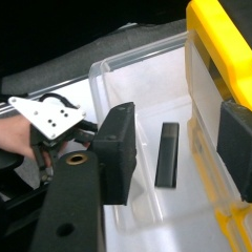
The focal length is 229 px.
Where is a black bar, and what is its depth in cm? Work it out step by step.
Location: (167, 154)
Edge pixels: (165, 187), (170, 121)
Apparent size = sqrt((170 - 165)^2 + (187 - 121)^2) = 66 px
Actual size: about 5.9 cm
Distance = focal length * actual size / apparent size = 229 * 5.9 / 66 = 20.5 cm
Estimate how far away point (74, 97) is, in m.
0.53
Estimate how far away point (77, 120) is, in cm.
32.1
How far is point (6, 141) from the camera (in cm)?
35.3
